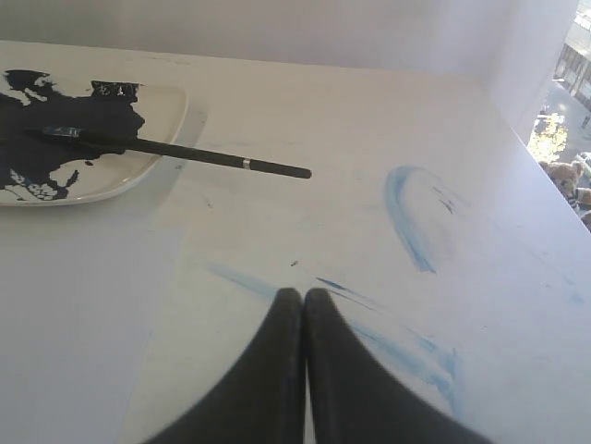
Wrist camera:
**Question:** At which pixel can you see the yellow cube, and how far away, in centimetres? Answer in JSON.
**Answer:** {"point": null, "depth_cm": null}

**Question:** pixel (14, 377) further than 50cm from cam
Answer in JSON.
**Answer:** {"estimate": false}

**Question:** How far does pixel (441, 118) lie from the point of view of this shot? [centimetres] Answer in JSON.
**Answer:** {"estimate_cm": 58.9}

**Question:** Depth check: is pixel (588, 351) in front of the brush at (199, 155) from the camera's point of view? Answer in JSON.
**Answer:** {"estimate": true}

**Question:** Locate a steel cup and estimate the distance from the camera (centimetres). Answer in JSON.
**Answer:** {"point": null, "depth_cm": null}

